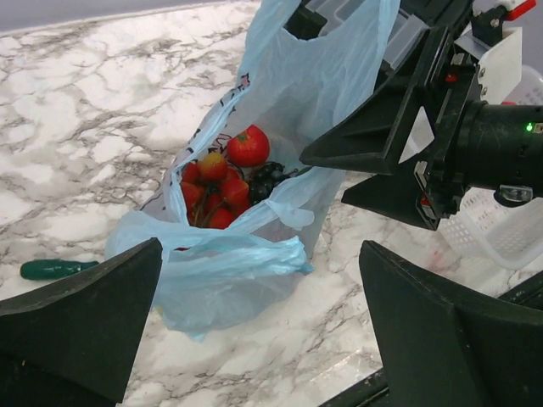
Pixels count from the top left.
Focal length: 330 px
Tell me if the bag seen at (299, 86) is up or down from the red round fruit seen at (234, 190) in this photo. up
In the frame, are the jaws right or left of the bag seen at (299, 86)? left
In the picture, does the red round fruit seen at (234, 190) sit to the left or to the right of the jaws of the gripper? left
